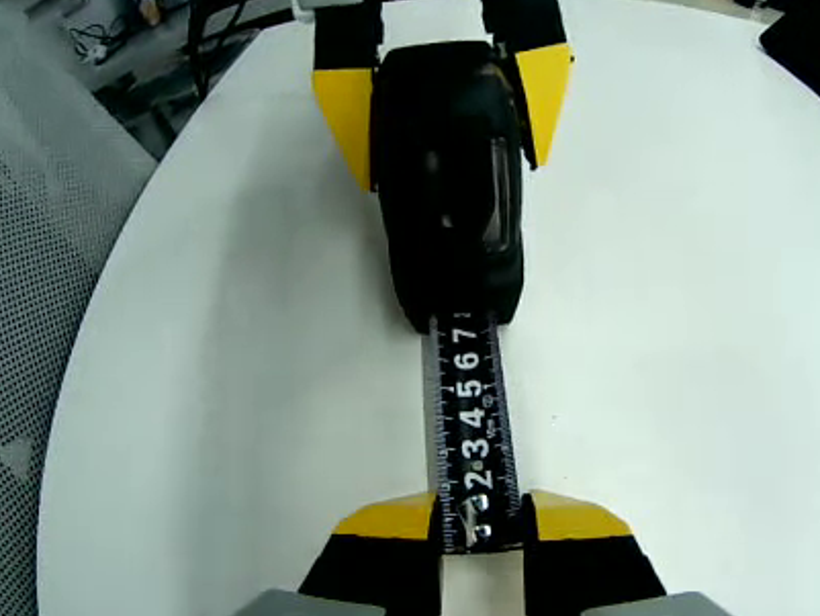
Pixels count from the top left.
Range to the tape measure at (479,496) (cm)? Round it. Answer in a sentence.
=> Along the camera's viewing axis, the tape measure at (479,496) is 11 centimeters out.
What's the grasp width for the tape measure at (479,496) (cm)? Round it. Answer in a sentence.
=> The tape measure at (479,496) has a width of 2 centimeters.
